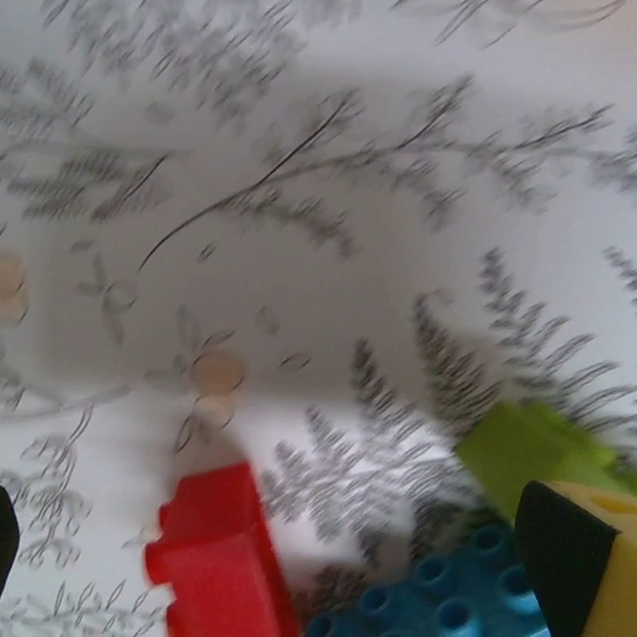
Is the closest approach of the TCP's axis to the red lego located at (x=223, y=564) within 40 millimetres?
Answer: yep
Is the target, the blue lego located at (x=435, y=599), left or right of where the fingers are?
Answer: right
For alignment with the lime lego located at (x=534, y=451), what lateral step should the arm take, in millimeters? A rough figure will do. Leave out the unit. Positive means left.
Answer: -58
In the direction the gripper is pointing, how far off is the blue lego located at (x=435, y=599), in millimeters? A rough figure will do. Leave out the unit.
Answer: 12
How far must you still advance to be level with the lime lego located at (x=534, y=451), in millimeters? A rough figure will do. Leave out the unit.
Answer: 17
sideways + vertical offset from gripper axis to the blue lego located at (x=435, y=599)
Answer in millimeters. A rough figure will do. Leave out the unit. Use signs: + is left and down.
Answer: (-42, 42)
